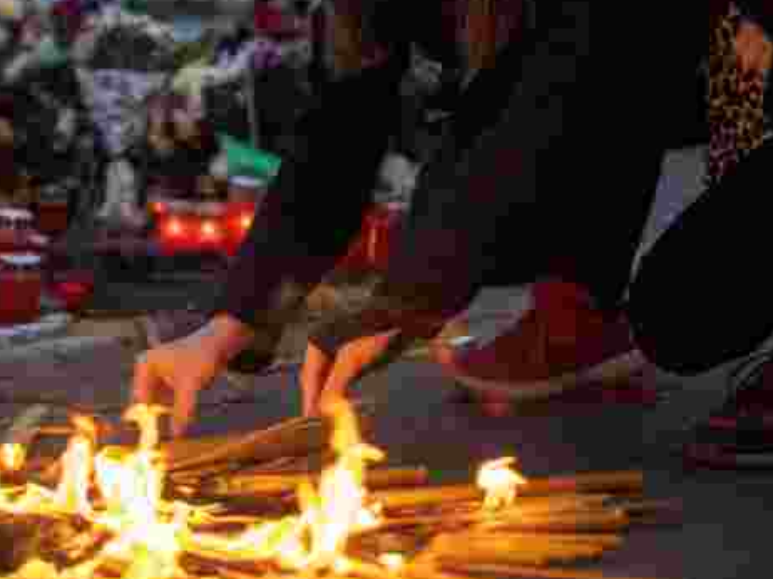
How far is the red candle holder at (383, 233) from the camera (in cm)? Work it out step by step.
Edges: (395, 201), (369, 266)
Physical size ≈ 21.7 cm
Apparent size = √((395 − 369)² + (266 − 201)²) = 70 px
Focal length ≈ 1840 px
Distance = focal length × physical size ÷ apparent size = 1840 × 21.7 ÷ 70 = 570.4 cm
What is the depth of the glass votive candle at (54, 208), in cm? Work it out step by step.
Edges: (51, 185), (51, 239)
Physical size ≈ 18.8 cm
Apparent size = 239 − 185 = 54 px
Distance = focal length × physical size ÷ apparent size = 1840 × 18.8 ÷ 54 = 640.6 cm
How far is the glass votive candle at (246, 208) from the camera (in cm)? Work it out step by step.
Edges: (245, 176), (237, 241)
Physical size ≈ 21.2 cm
Apparent size = √((245 − 237)² + (241 − 176)²) = 65 px
Distance = focal length × physical size ÷ apparent size = 1840 × 21.2 ÷ 65 = 600.1 cm
